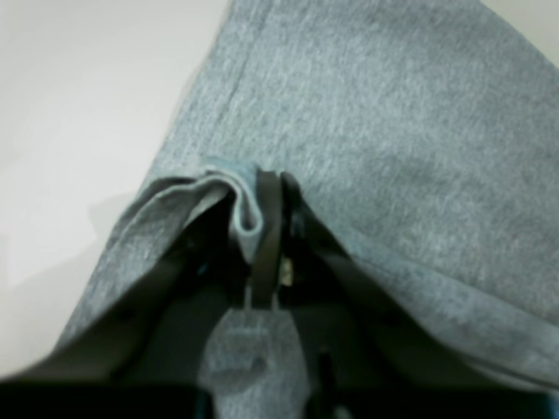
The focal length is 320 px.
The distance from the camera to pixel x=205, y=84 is 16 cm.
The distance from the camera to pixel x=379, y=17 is 19 cm.
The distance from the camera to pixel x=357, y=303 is 7 cm.
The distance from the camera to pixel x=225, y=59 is 16 cm.
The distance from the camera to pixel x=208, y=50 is 17 cm.
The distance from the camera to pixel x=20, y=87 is 14 cm.
